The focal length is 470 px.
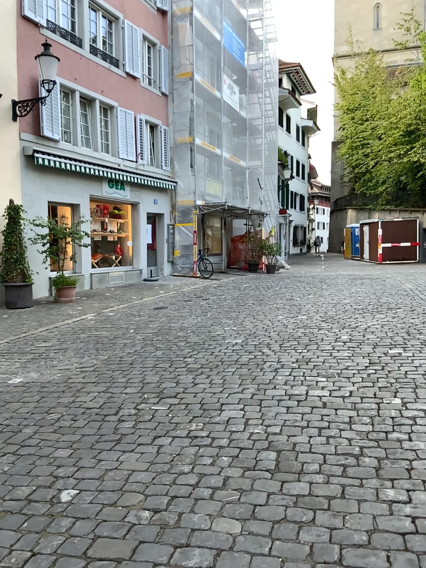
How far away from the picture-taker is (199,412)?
364cm

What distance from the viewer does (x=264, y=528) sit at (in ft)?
7.13

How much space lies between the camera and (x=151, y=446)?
3.12 m

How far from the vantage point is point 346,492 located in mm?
2410

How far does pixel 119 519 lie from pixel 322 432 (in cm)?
144

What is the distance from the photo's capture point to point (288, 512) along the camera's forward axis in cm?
228

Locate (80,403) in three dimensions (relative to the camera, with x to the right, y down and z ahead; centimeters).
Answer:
(-115, 104, 406)

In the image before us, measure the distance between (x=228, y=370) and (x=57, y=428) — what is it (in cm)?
177

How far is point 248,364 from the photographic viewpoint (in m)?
4.88

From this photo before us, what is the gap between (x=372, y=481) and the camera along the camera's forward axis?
2498 millimetres

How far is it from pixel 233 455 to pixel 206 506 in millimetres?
555

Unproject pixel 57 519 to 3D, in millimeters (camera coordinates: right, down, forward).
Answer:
(-787, 1193, 2379)

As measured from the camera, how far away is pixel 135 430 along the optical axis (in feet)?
11.1

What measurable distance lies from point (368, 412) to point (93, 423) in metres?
2.04

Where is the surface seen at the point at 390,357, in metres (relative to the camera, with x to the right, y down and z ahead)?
(1.77, 0.75, 4.73)

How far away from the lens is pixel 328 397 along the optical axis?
12.4 feet
